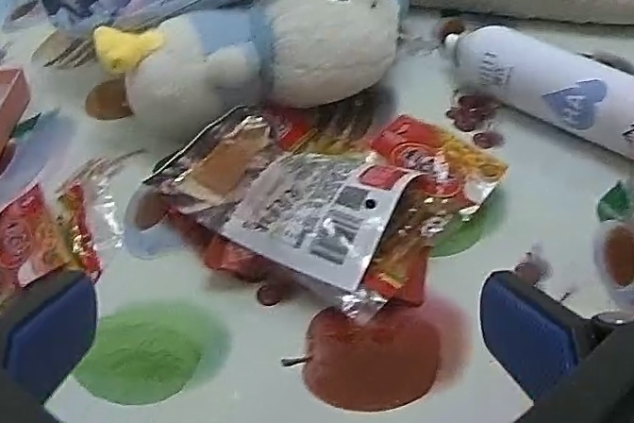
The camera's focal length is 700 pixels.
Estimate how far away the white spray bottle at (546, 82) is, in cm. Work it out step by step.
Actual size ≈ 5.9 cm
Edge pixels: (533, 118), (561, 47)
Apparent size = √((561 - 533)² + (118 - 47)²) = 76 px
Distance from the camera = focal length × actual size / apparent size = 700 × 5.9 / 76 = 54.3 cm
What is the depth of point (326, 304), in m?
0.427
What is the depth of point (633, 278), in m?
0.407
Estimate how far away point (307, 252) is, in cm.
41.8
